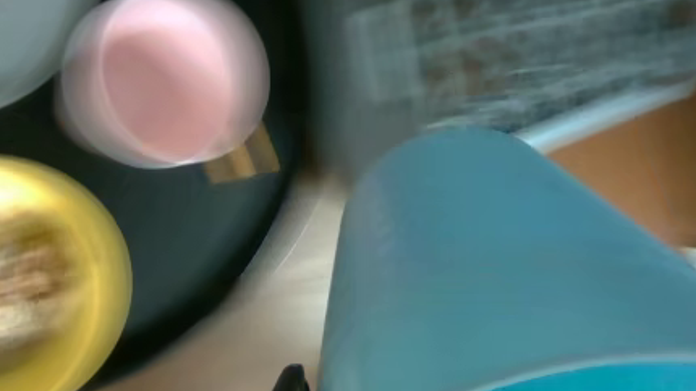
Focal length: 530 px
The spot at 368,29 is at a depth of 34.0 cm.
The spot at 577,173 is at a depth of 60.1 cm.
The spot at 107,102 is at a depth of 22.1 cm.
The spot at 565,130 is at a depth of 52.0 cm.
The spot at 672,197 is at a depth of 75.9 cm.
